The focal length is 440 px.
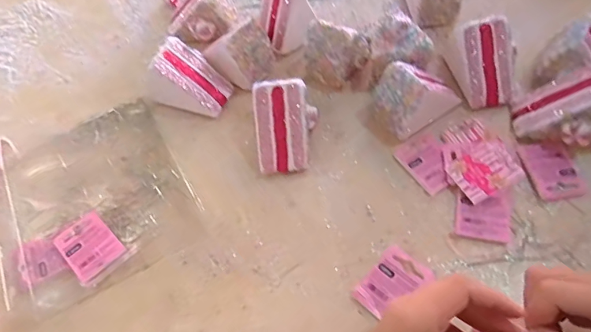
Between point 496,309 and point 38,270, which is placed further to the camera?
point 38,270

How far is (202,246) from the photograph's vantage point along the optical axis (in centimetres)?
40.5

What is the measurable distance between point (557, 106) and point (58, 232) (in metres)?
0.49

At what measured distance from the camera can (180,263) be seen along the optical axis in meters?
0.40

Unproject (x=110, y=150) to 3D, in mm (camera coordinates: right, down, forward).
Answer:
(-198, -16, 471)

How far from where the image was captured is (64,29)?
58.3 centimetres

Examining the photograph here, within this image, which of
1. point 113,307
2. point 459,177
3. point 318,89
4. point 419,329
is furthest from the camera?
point 318,89

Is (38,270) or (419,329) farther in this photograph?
(38,270)

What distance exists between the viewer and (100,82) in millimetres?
523

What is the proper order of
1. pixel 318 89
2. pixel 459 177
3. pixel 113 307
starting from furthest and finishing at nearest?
pixel 318 89 > pixel 459 177 > pixel 113 307

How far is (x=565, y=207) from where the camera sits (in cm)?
40.1

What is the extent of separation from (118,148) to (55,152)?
0.07 meters

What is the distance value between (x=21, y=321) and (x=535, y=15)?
688 millimetres

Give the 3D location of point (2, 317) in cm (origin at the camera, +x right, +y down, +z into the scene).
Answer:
(-25.2, 13.0, 37.8)

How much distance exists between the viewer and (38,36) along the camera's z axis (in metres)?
0.58

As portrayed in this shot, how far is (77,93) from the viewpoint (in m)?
0.52

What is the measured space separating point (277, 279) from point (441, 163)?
0.19m

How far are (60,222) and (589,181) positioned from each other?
0.51 m

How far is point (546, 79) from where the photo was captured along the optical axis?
471mm

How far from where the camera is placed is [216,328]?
0.37m

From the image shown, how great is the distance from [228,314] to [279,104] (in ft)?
0.65

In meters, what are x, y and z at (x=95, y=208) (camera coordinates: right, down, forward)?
(-0.195, 0.041, 0.430)
